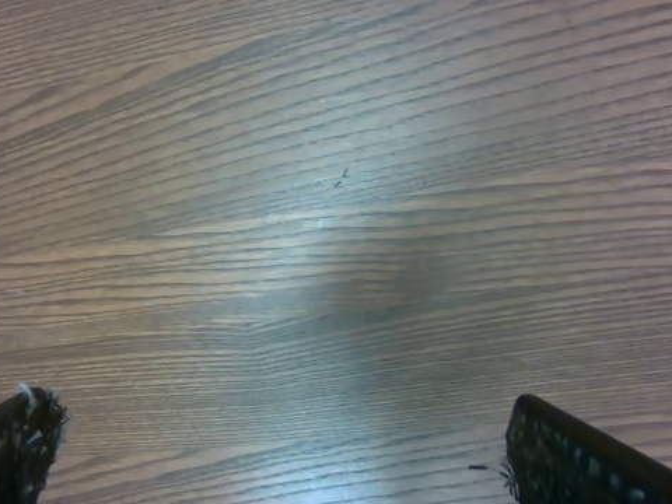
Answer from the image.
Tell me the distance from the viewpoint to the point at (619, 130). 30.0 centimeters.
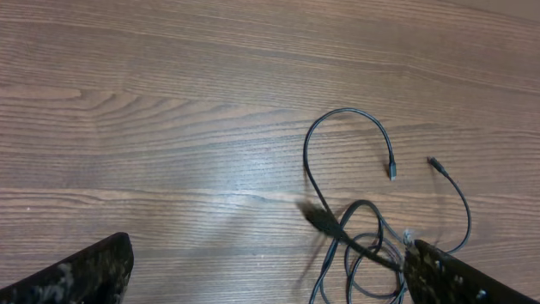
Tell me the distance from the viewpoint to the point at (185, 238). 34.5 centimeters.
